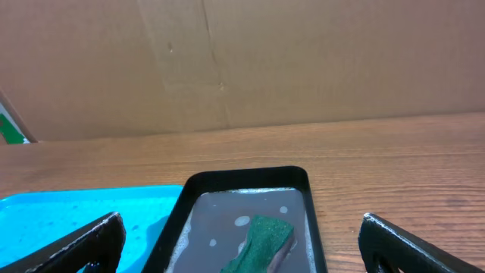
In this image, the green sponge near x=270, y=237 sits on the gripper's right.
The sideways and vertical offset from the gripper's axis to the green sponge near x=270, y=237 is 4 cm to the right and 17 cm down.
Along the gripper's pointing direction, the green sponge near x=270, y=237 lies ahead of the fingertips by 15 cm.
